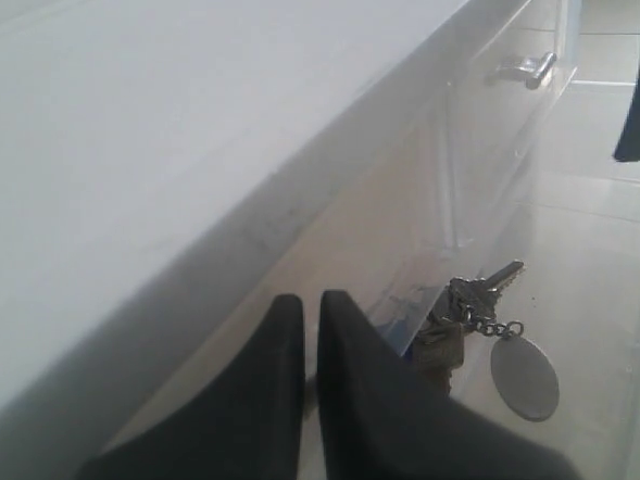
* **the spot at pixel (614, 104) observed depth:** 53.4 cm
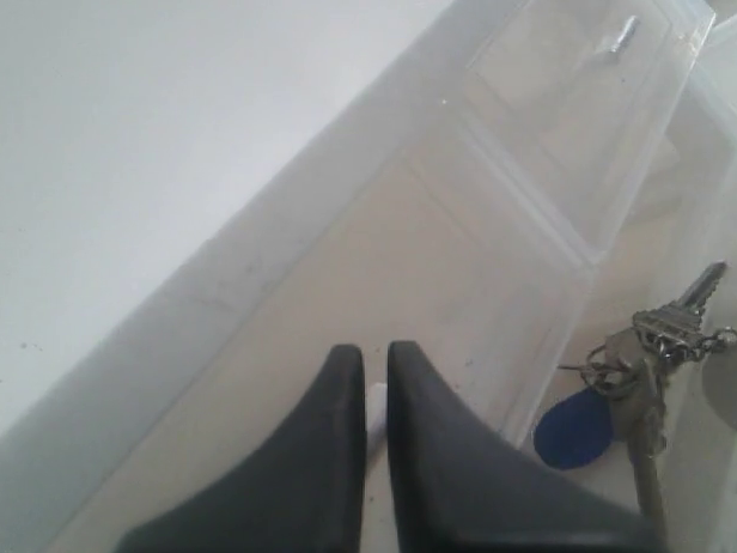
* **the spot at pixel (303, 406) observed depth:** 8.9 cm
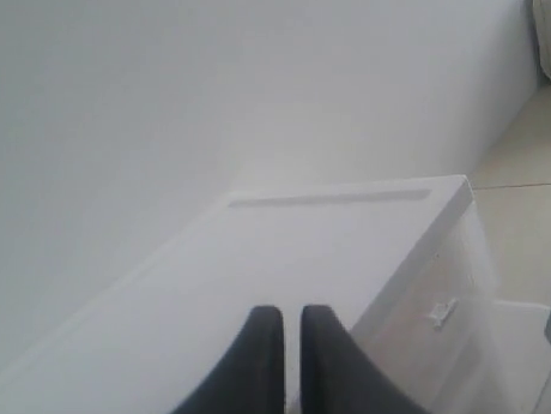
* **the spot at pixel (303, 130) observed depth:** 65.9 cm
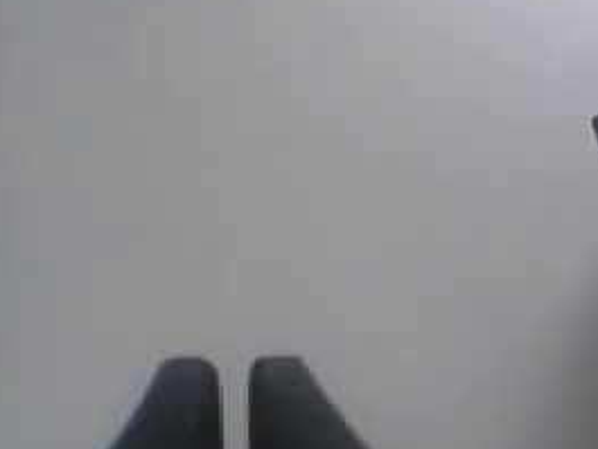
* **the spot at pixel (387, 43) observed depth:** 117.6 cm
